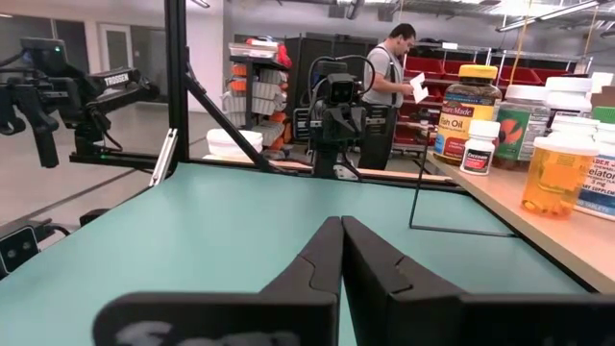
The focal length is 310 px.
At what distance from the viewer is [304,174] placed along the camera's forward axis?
2.629 ft

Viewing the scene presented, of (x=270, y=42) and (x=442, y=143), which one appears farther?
(x=270, y=42)

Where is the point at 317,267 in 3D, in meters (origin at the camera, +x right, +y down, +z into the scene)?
(0.002, 0.020, 0.068)

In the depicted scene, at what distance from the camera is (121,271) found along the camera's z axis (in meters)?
0.386

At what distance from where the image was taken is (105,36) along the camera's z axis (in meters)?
4.198

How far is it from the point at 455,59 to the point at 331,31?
1.712 meters

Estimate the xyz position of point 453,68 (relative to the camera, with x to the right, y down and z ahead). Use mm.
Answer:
(1879, -1384, 4022)

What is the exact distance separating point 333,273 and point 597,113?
455mm

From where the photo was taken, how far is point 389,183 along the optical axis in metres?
0.793

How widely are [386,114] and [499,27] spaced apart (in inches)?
179.88

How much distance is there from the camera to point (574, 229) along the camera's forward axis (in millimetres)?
255

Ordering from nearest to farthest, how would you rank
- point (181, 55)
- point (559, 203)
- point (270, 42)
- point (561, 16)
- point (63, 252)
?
point (559, 203) → point (63, 252) → point (181, 55) → point (270, 42) → point (561, 16)

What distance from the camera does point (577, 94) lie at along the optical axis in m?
0.421

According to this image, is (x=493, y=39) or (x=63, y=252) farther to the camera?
(x=493, y=39)

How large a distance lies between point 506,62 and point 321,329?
4889 millimetres

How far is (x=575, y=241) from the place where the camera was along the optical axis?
234 mm

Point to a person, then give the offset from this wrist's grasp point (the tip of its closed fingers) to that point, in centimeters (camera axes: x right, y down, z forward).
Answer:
(388, 66), offset (58.1, -82.0, 218.5)

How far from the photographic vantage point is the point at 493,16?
4.008 meters
